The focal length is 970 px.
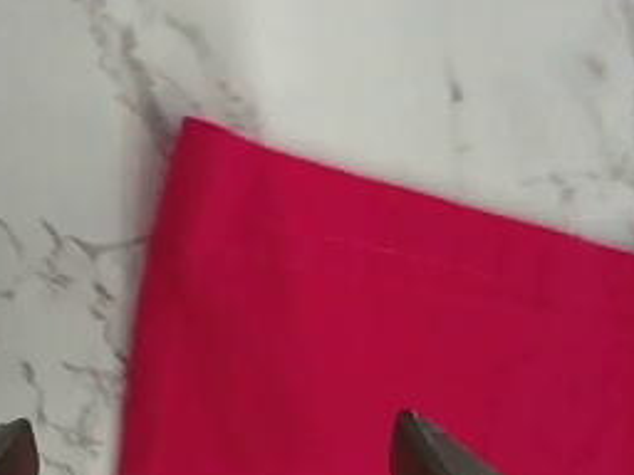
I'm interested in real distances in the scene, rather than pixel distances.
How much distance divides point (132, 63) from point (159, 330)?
0.05 m

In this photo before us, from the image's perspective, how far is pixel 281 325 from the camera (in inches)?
7.93

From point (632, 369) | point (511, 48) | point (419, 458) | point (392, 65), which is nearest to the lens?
point (419, 458)

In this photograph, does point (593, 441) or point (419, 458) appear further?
point (593, 441)

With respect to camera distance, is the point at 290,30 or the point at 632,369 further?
the point at 632,369

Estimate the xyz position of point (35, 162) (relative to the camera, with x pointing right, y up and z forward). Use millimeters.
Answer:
(-52, 14, 175)

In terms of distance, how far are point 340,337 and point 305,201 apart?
3.0 cm

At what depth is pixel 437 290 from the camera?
22.6 cm

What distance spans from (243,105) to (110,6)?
1.32 inches

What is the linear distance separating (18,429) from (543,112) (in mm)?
163

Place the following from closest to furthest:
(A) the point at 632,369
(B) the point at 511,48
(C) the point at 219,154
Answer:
1. (C) the point at 219,154
2. (B) the point at 511,48
3. (A) the point at 632,369

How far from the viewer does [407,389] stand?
0.22 meters

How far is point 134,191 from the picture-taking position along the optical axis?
0.19 m

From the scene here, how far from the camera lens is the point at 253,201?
0.20m

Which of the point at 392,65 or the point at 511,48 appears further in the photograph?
the point at 511,48

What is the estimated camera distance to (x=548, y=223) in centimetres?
25.2

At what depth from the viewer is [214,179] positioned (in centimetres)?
19.2

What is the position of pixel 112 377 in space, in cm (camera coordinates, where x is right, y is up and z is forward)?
(-3.9, -2.7, 18.3)

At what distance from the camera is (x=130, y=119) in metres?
0.19

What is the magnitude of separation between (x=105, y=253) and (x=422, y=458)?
8.3cm

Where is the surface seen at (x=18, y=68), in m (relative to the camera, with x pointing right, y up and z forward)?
(-0.054, 0.031, 0.173)

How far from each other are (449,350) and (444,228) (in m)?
0.03

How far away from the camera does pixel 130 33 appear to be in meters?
0.19
